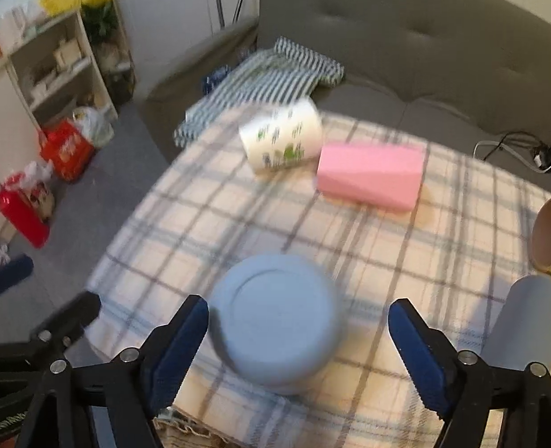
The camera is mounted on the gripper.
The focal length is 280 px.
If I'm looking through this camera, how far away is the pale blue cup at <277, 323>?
Approximately 0.116 m.
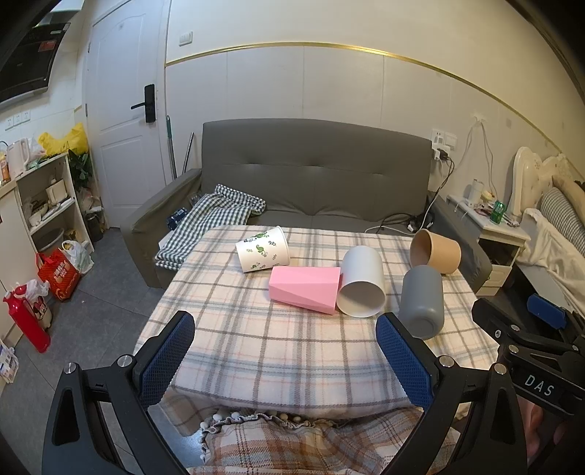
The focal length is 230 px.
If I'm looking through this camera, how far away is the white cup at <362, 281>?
Approximately 0.281 m.
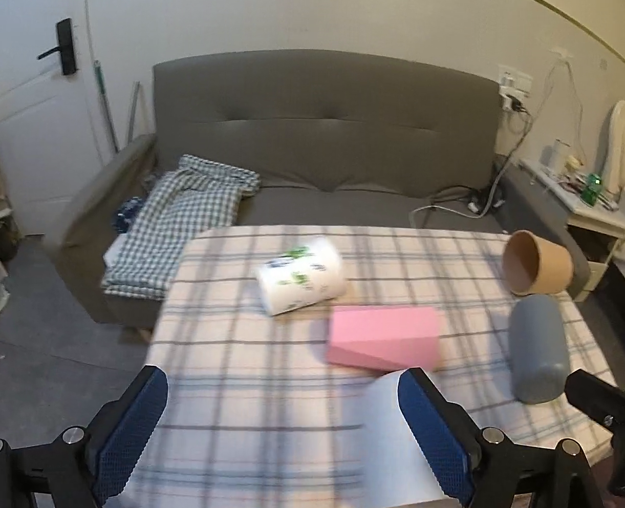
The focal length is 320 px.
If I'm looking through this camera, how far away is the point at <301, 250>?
Approximately 0.325 m.
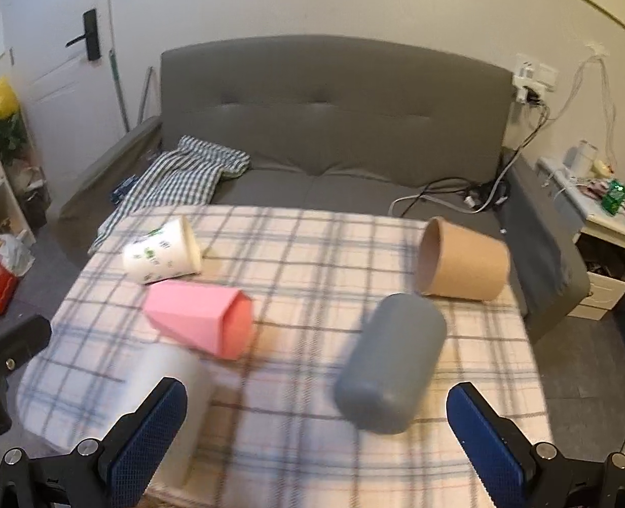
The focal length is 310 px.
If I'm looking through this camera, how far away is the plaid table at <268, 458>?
Approximately 0.207 m.
